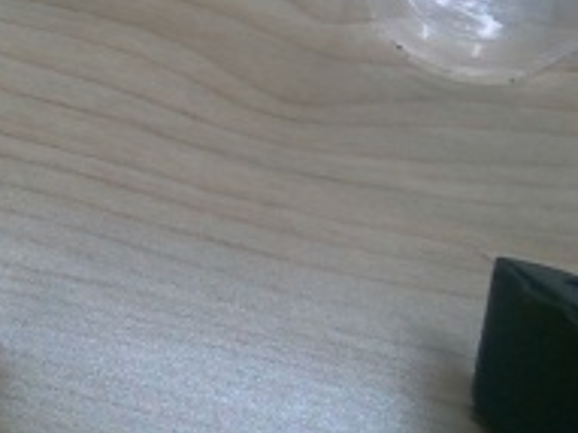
**Question:** Compute the norm of the vector from the point at <476, 180> to the point at <125, 140>. Answer in centimetres.
**Answer:** 6.6 cm

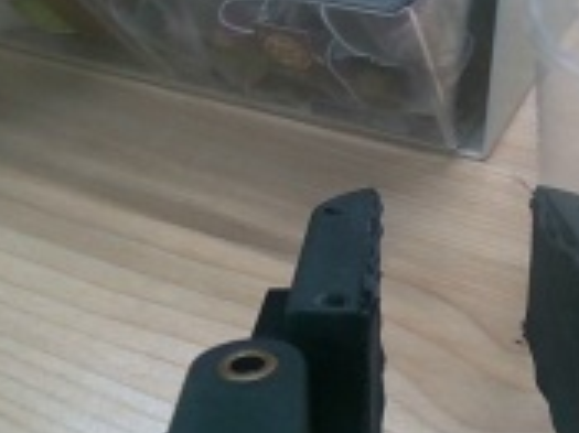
**Question:** Compute the norm of the vector from the point at <557, 107> to the point at <74, 418>. Answer in centimetres.
**Answer:** 14.1 cm

